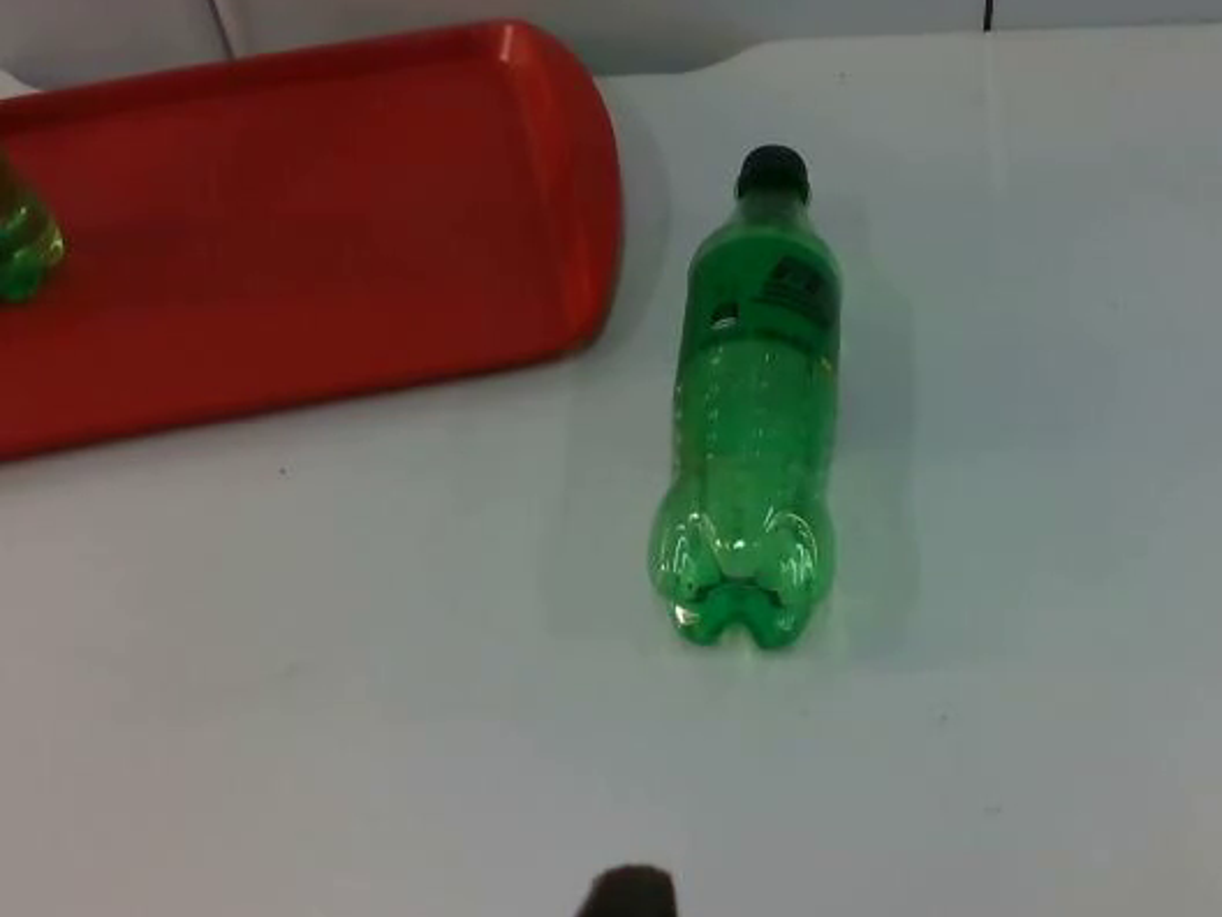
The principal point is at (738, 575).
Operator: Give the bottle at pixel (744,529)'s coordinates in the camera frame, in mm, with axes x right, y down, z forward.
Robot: 2, -15, 455
